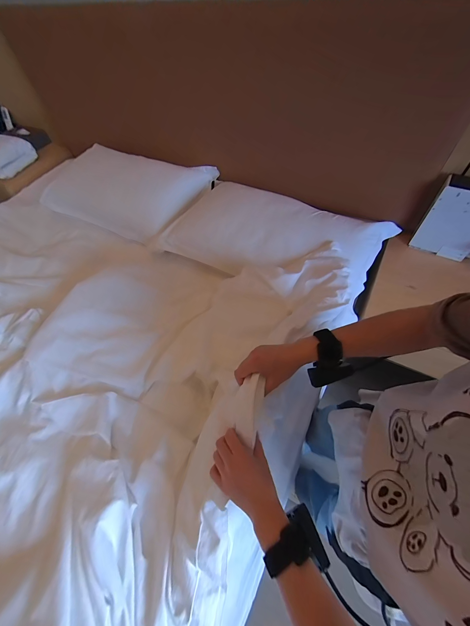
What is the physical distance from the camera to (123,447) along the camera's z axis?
1.908 ft

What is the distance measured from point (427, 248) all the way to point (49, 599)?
1.296 meters

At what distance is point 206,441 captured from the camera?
49.7 cm

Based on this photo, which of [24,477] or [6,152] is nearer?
[24,477]

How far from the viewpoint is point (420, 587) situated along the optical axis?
0.202 metres

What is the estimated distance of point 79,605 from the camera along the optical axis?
40.6 cm

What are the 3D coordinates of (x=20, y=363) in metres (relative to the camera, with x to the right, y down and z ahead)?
(-0.568, 0.133, 0.675)

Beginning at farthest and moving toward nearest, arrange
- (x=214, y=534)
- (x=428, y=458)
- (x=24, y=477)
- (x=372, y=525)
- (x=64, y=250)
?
(x=64, y=250) → (x=24, y=477) → (x=214, y=534) → (x=372, y=525) → (x=428, y=458)

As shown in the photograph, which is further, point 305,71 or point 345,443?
point 305,71

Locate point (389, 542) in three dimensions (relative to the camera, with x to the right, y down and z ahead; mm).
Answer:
(147, 219, 242)

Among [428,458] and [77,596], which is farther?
[77,596]

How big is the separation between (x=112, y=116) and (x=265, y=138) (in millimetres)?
841

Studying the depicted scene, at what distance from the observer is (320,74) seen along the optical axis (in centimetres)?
68.9

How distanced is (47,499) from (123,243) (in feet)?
2.746

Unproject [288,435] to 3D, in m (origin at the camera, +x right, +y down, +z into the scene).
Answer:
(0.138, 0.316, 0.655)

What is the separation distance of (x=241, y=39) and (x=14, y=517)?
1.232m

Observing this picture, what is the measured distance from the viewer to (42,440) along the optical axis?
0.592 meters

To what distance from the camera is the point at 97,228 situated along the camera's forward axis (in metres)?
1.123

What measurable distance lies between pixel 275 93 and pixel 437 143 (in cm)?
51.0

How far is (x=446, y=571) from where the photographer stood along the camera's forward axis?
0.194 m

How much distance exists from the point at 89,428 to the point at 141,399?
0.437ft

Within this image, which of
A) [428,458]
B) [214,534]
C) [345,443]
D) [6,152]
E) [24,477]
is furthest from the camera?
[6,152]

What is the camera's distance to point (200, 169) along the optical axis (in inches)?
45.04
